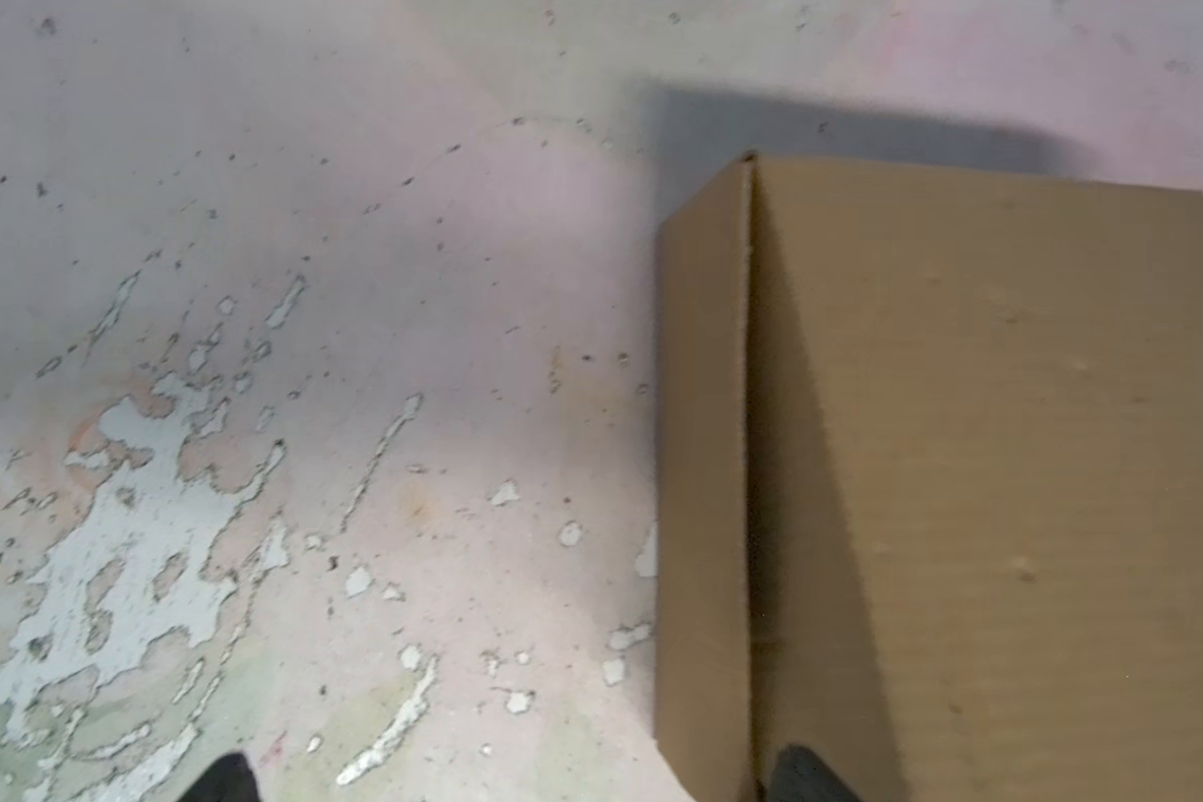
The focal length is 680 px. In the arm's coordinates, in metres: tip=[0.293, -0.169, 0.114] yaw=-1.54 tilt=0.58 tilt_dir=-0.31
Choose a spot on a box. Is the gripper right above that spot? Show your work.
Box: at (1032, 572)
Spot straight below the gripper: (419, 602)
Offset right in the picture: about 0.117 m
Offset up in the picture: about 0.018 m
Picture right, in the arm's axes = (cos(yaw), sin(yaw)) = (cos(-1.54), sin(-1.54)) = (0.031, -1.000)
Picture up, in the arm's axes = (-sin(yaw), cos(yaw)) = (1.000, 0.031)
Move = offset right * picture right + offset up * picture up = 0.117 * (0.031, -1.000) + 0.018 * (1.000, 0.031) = (0.022, -0.116) m
New position = tip + move = (0.293, -0.169) + (0.022, -0.116) = (0.315, -0.285) m
Distance to move = sqrt(0.022^2 + (-0.116)^2) = 0.118 m
Lined up (within 0.02 m)? 0.118 >= 0.02, so no
